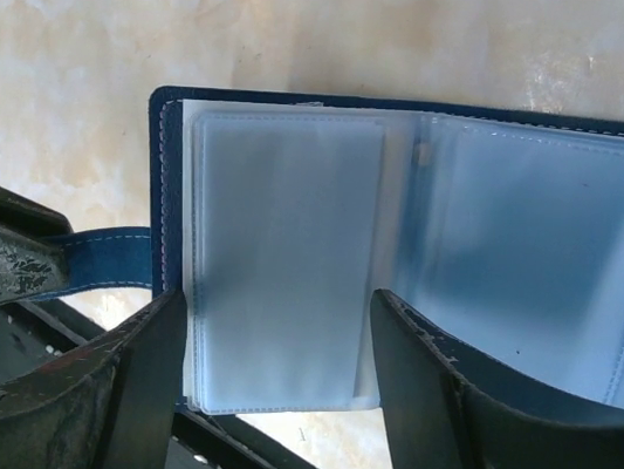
Compute the distance from the fingertips to the card holder located at column 527, row 225. In millimetres, please. Answer in a sentence. Answer: The distance separating the card holder located at column 527, row 225 from the fingertips is 72 millimeters.
